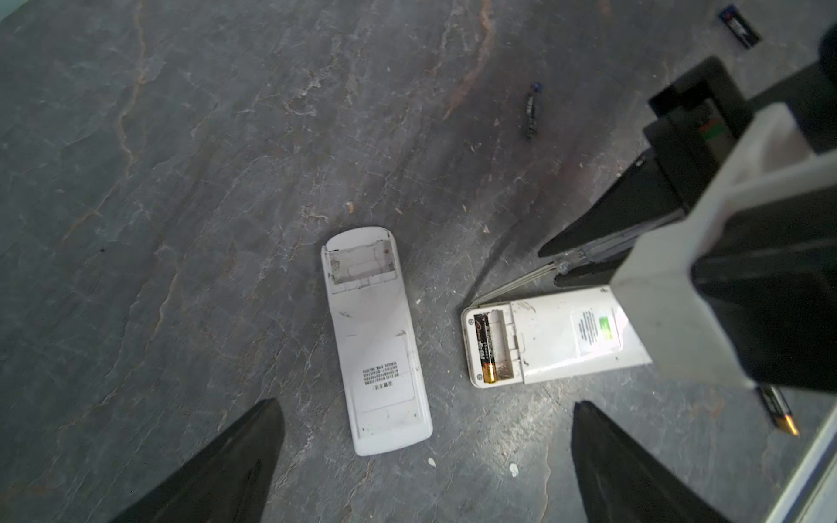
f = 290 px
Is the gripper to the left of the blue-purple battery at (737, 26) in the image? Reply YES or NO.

YES

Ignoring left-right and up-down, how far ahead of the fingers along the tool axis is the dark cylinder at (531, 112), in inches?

Approx. 8.2in

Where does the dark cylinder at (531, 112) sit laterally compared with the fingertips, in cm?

Right by 9.4cm

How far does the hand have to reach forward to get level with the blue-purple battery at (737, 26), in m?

Approx. 0.261m

